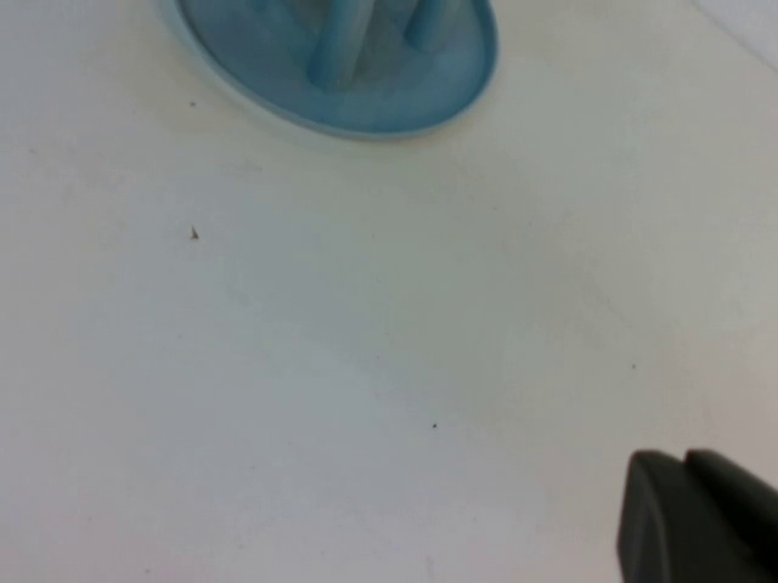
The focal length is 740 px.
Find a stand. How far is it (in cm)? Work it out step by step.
Pixel: (365, 97)
Opposite edges: (210, 69), (494, 69)
Span in pixels = 494 - 210 = 284 px
Real span ~ 16.6 cm
Distance = focal length * real span / span in pixels = 740 * 16.6 / 284 = 43.3 cm
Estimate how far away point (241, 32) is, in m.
0.390
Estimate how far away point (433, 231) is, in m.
0.380
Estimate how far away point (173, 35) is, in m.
0.378
